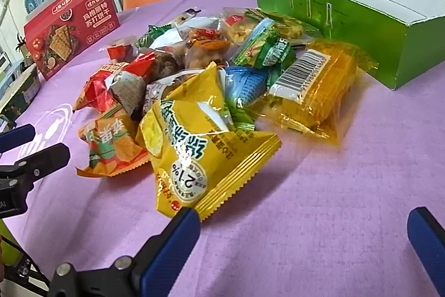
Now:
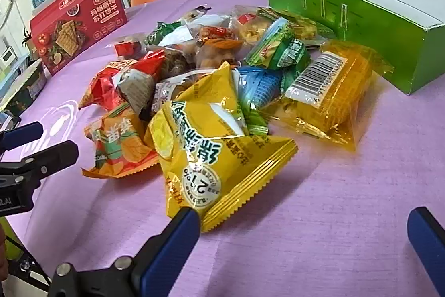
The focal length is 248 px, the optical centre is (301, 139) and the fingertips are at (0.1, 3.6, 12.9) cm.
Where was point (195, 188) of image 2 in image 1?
[183, 182]
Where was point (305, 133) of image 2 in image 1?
[290, 129]
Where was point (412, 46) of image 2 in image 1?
[395, 42]
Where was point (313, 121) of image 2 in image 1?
[297, 116]
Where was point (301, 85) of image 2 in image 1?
[284, 82]
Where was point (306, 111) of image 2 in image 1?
[290, 107]
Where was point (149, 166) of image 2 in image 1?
[140, 164]
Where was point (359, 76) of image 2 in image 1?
[342, 73]
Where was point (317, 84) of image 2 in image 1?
[300, 81]
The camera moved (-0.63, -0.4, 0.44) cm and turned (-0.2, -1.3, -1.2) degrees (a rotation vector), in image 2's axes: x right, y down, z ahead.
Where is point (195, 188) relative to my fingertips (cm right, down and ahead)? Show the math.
Same point in image 1: (183, 182)
Lens distortion: noticeable, but triangulation still works here
With the camera's turn undone = (183, 182) rotated by (0.2, 1.3, 1.2) degrees = (189, 178)
Shift in y = 178 - 188 = -10 px
Pixels from centre = 178 - 139 = 39 px
Depth = (focal length × move down - pixels from centre × move ahead) / shift = (248 × (-0.4) - 39 × 0.44) / (-10) = (-99.2 - 17.16) / (-10) = -116.36 / (-10) = 11.6 cm
Right of the camera ≈ -5.4 cm
Down from the camera ≈ 2.5 cm
From the fingertips = (right, down, depth) - fingertips = (-5.4, 2.5, 11.6) - (0.1, 3.6, 12.9) = (-5.5, -1.1, -1.3) cm
Would the fingertips close on that exact spot? no
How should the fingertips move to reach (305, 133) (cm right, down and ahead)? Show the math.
Same point in image 1: (290, 129)
Lens distortion: small
With the camera's turn undone = (290, 129) rotated by (0.2, 1.3, 1.2) degrees = (296, 128)
Shift in x = 296 - 305 = -9 px, too small to triangulate
Depth ≈ 16.2 cm
Right of the camera = (x - centre x) × depth / focal length = (305 - 301) × 16.2 / 248 = 0.3 cm
Down from the camera = (y - centre y) × depth / focal length = (133 - 139) × 16.2 / 248 = -0.4 cm
From the fingertips = (right, down, depth) - fingertips = (0.3, -0.4, 16.2) - (0.1, 3.6, 12.9) = (0.2, -4.0, 3.3) cm
Would the fingertips close on that exact spot? no
